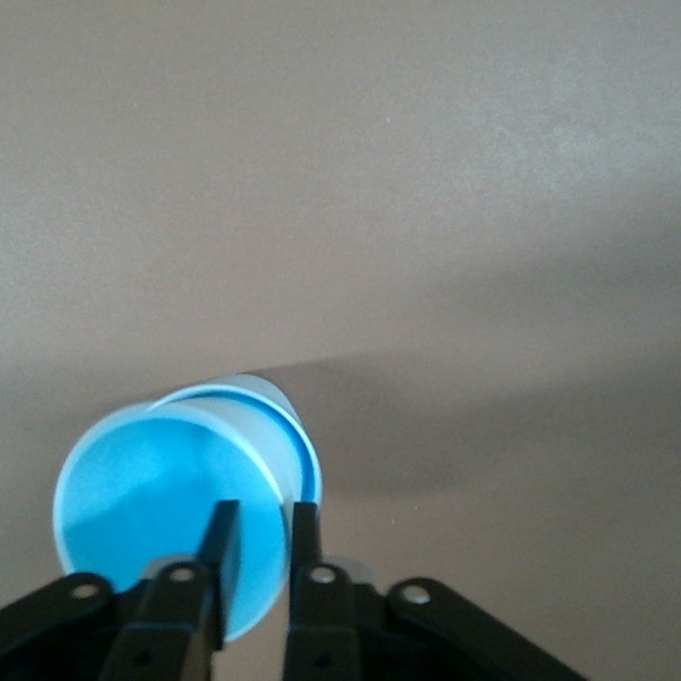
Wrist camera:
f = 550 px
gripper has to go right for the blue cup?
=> No.
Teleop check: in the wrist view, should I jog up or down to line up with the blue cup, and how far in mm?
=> up 12
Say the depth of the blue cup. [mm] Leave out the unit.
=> 199
